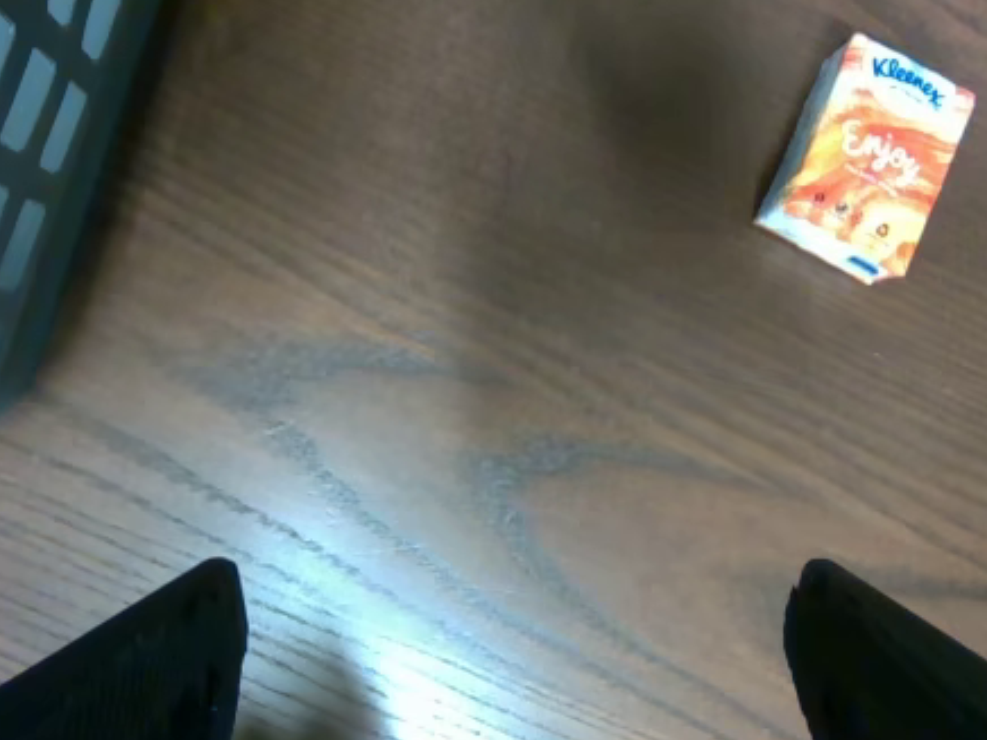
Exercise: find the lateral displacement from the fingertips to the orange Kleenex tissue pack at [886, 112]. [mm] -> 129 millimetres right
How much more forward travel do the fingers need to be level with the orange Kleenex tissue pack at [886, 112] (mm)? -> 191 millimetres
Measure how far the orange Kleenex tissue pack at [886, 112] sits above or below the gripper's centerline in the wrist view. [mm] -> 32 millimetres up
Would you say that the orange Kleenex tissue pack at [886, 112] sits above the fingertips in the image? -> yes
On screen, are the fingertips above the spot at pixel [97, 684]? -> yes
